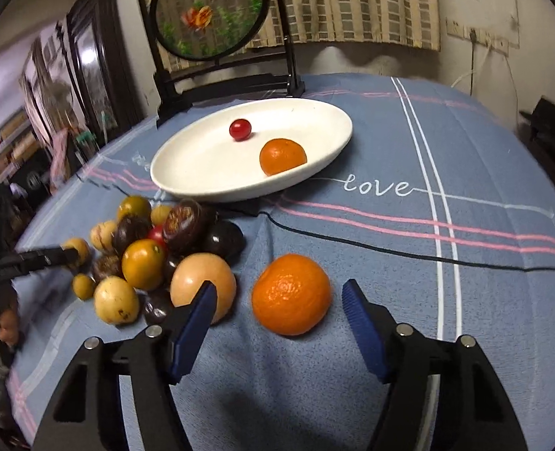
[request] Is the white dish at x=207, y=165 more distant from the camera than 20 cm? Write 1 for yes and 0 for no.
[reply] 1
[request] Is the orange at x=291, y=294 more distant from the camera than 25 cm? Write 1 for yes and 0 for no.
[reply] 0
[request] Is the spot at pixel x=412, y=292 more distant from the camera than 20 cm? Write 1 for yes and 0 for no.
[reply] 0
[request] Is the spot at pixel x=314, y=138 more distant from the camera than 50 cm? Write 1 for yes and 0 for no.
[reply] 0
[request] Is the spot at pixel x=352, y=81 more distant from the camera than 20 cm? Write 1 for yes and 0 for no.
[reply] 1
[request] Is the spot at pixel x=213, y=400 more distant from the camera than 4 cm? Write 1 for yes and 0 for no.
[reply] 1
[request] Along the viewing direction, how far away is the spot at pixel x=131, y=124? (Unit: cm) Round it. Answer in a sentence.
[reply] I'd say 132 cm.
